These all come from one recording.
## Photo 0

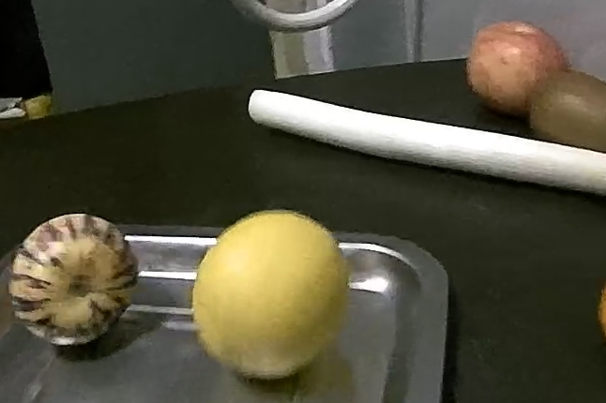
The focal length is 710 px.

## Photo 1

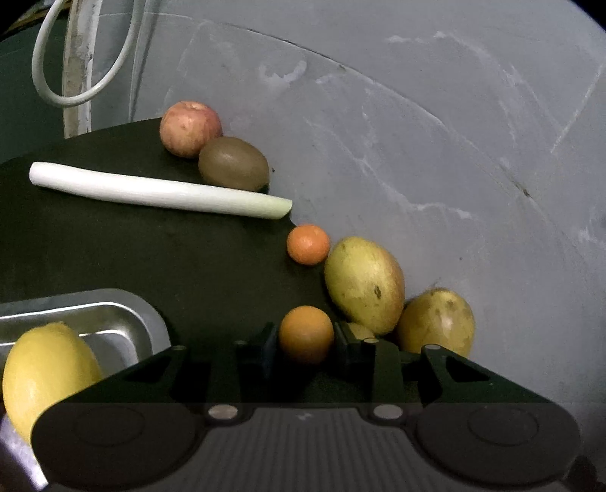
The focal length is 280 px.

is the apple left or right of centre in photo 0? right
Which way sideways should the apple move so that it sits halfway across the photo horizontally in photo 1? right
